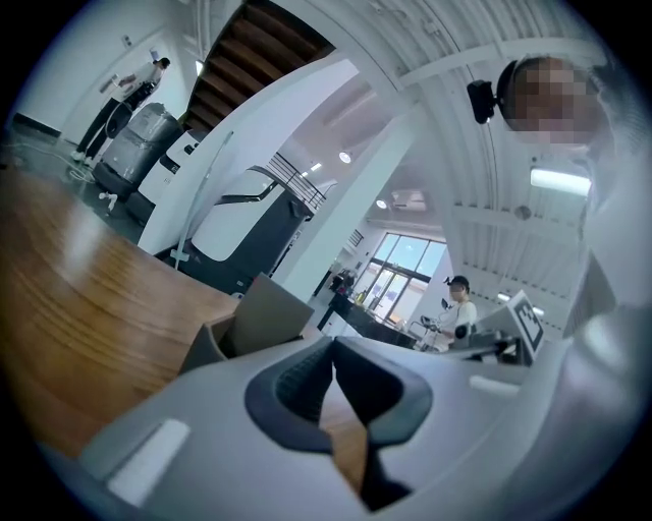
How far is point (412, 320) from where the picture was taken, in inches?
about 187.0 inches

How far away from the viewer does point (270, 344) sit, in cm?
about 15.9 centimeters

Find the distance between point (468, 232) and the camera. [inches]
about 85.3 inches

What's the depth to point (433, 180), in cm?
about 164.9 centimeters

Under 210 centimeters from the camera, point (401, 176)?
no

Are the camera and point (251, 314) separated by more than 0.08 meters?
yes

